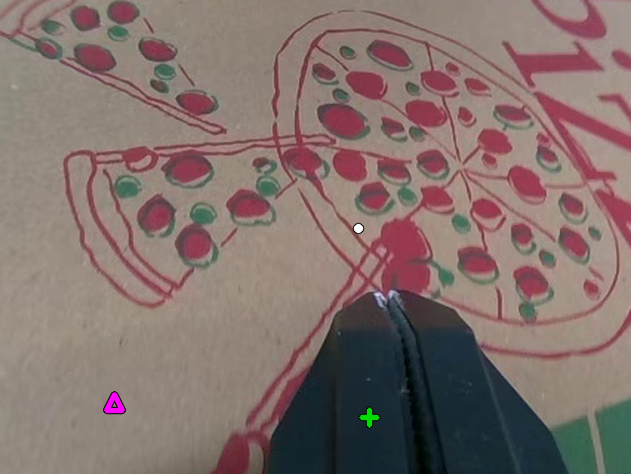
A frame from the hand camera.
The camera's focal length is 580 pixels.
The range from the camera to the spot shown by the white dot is 11.8 centimeters.
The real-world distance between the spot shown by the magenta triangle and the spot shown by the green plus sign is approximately 4.3 centimeters.
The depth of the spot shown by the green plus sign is 6.7 centimeters.
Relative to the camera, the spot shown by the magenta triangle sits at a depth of 8.8 centimeters.
